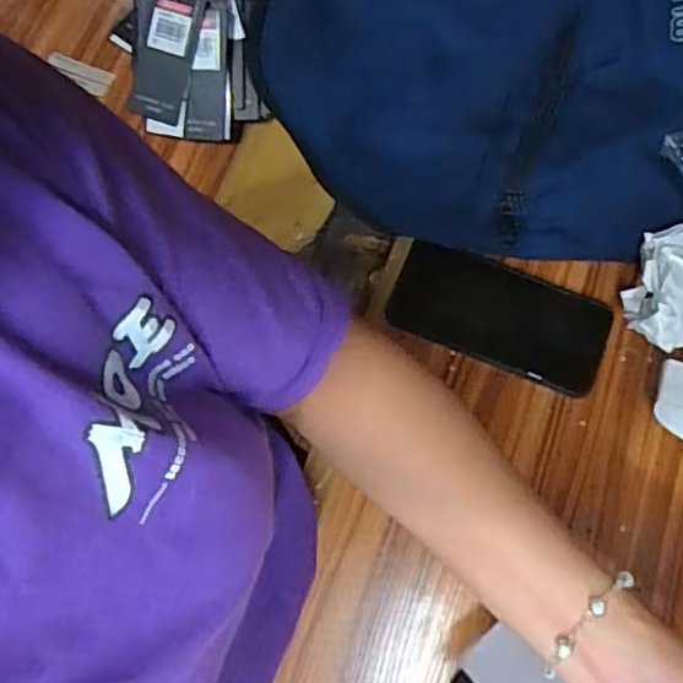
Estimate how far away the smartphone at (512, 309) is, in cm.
58.2
